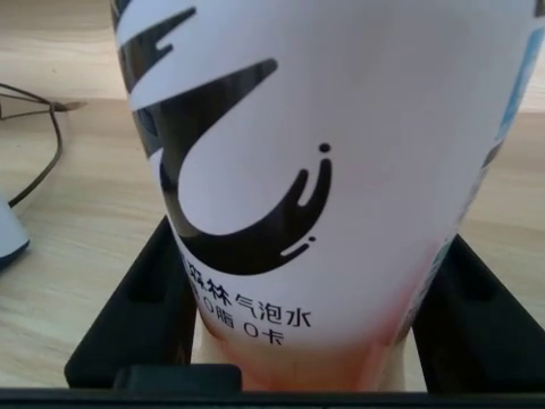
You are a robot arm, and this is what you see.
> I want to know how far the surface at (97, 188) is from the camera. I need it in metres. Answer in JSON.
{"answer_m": 0.344}
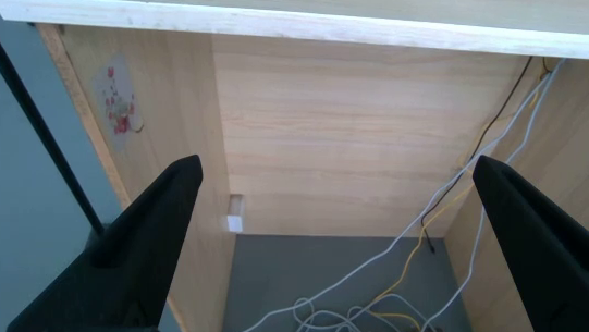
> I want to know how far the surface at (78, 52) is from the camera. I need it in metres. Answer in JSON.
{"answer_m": 0.301}
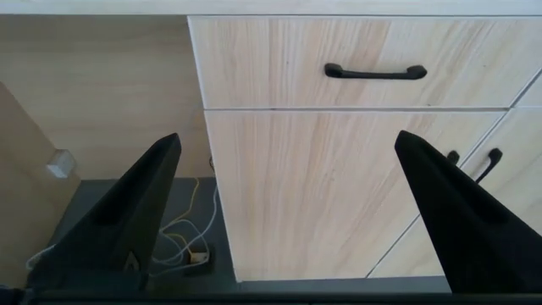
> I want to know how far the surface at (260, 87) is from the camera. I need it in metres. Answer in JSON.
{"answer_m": 0.392}
